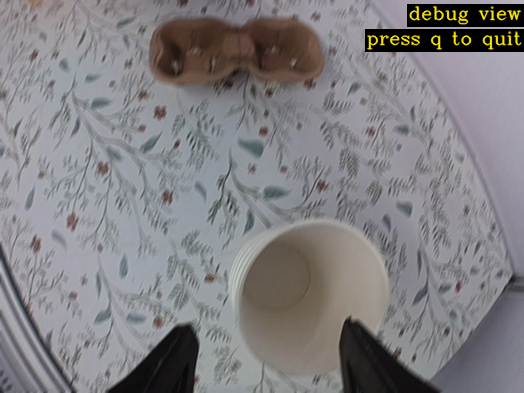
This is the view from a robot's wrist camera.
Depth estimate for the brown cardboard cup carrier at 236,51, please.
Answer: ~29.7cm
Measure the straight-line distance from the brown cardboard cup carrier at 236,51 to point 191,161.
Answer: ~14.1cm
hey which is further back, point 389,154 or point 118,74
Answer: Point 389,154
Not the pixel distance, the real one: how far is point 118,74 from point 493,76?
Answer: ~56.0cm
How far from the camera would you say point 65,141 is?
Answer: ~28.6cm
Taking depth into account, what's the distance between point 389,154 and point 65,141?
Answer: ~43.3cm
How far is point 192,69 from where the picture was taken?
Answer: ~32.9cm
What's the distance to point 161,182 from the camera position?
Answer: ~30.1cm
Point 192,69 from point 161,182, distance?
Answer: ~15.3cm
